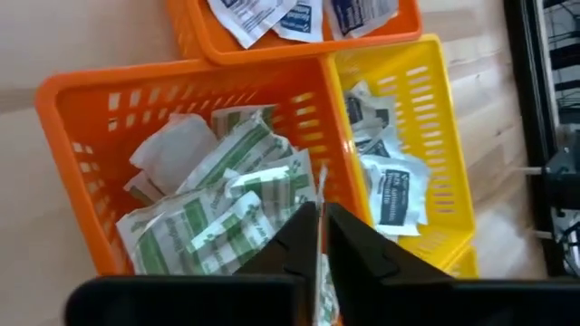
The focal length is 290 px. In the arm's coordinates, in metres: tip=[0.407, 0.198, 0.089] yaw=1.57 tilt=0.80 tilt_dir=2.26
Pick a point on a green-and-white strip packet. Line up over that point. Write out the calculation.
Green-and-white strip packet: pixel (228, 117)
Spot straight below the gripper: (269, 214)
Offset right in the picture ≈ -0.013 m
Offset up in the picture ≈ 0.048 m
Picture right, in the arm's axes = (cos(yaw), sin(yaw)) = (cos(1.57), sin(1.57)) = (0.001, 1.000)
Picture up, in the arm's axes = (-sin(yaw), cos(yaw)) = (-1.000, 0.001)
Move = offset right * picture right + offset up * picture up = -0.013 * (0.001, 1.000) + 0.048 * (-1.000, 0.001) = (-0.048, -0.013) m
Target = tip + move = (0.407, 0.198) + (-0.048, -0.013) = (0.359, 0.185) m
Distance to move = sqrt((-0.048)^2 + (-0.013)^2) = 0.050 m
Lined up before moving (within 0.02 m)? 0.050 >= 0.02, so no
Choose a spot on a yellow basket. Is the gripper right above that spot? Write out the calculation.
Yellow basket: pixel (401, 68)
Spot straight below the gripper: (269, 214)
Offset right in the picture ≈ 0.121 m
Offset up in the picture ≈ 0.107 m
Picture right, in the arm's axes = (cos(yaw), sin(yaw)) = (cos(1.57), sin(1.57)) = (0.001, 1.000)
Picture up, in the arm's axes = (-sin(yaw), cos(yaw)) = (-1.000, 0.001)
Move = offset right * picture right + offset up * picture up = 0.121 * (0.001, 1.000) + 0.107 * (-1.000, 0.001) = (-0.107, 0.121) m
Target = tip + move = (0.407, 0.198) + (-0.107, 0.121) = (0.300, 0.319) m
Distance to move = sqrt((-0.107)^2 + 0.121^2) = 0.162 m
Lined up (within 0.02 m)? 0.162 >= 0.02, so no
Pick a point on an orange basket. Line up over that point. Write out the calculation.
Orange basket: pixel (198, 26)
Spot straight below the gripper: (269, 214)
Offset right in the picture ≈ -0.043 m
Offset up in the picture ≈ 0.068 m
Picture right, in the arm's axes = (cos(yaw), sin(yaw)) = (cos(1.57), sin(1.57)) = (0.001, 1.000)
Picture up, in the arm's axes = (-sin(yaw), cos(yaw)) = (-1.000, 0.001)
Move = offset right * picture right + offset up * picture up = -0.043 * (0.001, 1.000) + 0.068 * (-1.000, 0.001) = (-0.068, -0.043) m
Target = tip + move = (0.407, 0.198) + (-0.068, -0.043) = (0.339, 0.155) m
Distance to move = sqrt((-0.068)^2 + (-0.043)^2) = 0.080 m
Lined up before moving (within 0.02 m)? 0.080 >= 0.02, so no
